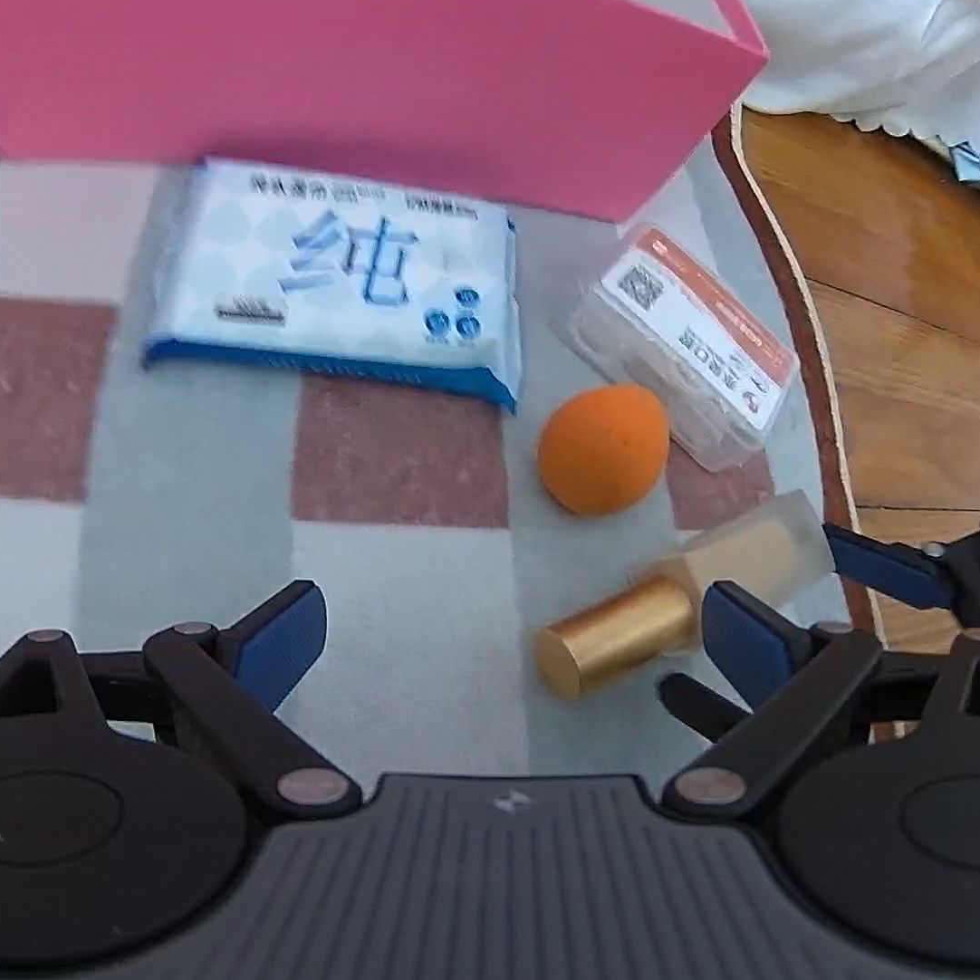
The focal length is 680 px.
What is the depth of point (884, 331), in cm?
35.9
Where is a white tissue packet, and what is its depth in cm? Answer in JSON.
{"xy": [292, 268], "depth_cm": 20.0}
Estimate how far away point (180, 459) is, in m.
0.180
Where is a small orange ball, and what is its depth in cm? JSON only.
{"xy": [603, 448], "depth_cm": 20.1}
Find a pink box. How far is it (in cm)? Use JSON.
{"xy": [166, 19], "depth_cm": 15.8}
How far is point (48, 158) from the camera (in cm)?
19.6
